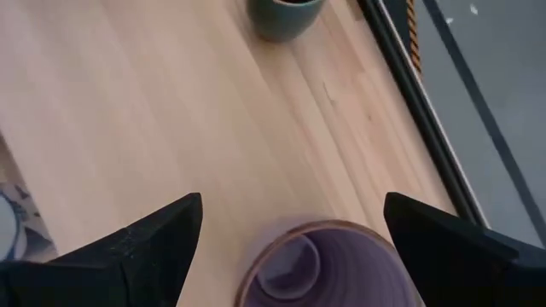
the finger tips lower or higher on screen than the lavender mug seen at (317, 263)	higher
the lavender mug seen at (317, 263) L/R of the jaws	right
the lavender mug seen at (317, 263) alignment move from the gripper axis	right by 2.6 cm and down by 10.2 cm
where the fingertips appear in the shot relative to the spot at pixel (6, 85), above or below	below
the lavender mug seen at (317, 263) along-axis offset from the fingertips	8.0 cm
